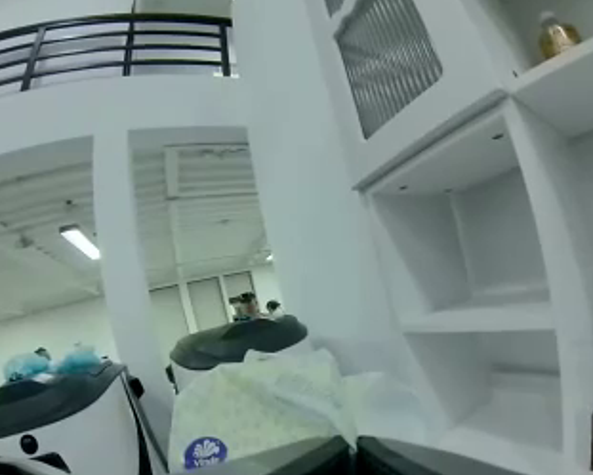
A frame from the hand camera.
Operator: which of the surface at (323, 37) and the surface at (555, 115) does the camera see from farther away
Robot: surface at (323, 37)
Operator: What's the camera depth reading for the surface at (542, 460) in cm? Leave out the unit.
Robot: 23.8
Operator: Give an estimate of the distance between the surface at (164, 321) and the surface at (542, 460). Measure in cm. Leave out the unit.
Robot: 555.1
